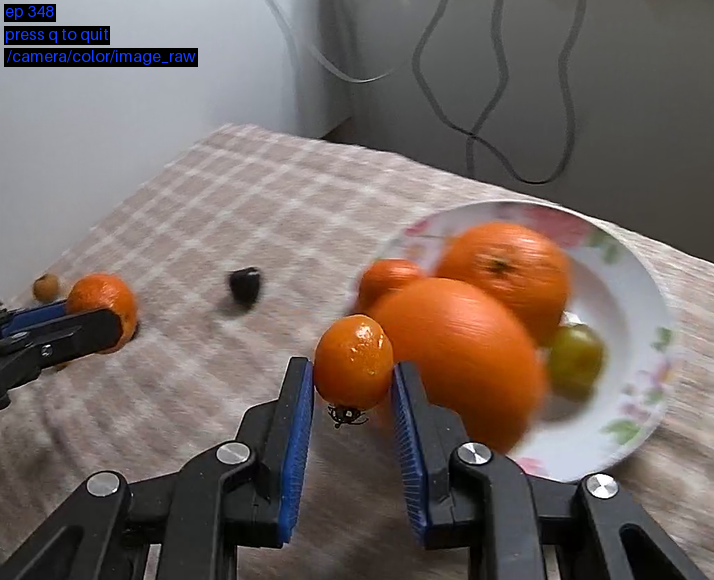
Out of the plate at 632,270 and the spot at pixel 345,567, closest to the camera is the spot at pixel 345,567.
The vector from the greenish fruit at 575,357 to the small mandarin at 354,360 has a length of 124 millimeters.
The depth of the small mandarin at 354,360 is 117 millimeters.
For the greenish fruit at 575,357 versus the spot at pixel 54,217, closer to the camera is the greenish fruit at 575,357.
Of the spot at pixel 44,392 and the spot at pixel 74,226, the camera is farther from the spot at pixel 74,226.
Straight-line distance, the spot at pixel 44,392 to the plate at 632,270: 401 millimeters.
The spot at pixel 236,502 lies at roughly 69 millimeters from the camera.
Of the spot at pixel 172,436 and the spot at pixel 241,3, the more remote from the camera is the spot at pixel 241,3.
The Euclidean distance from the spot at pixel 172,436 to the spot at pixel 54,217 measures 313 millimeters.
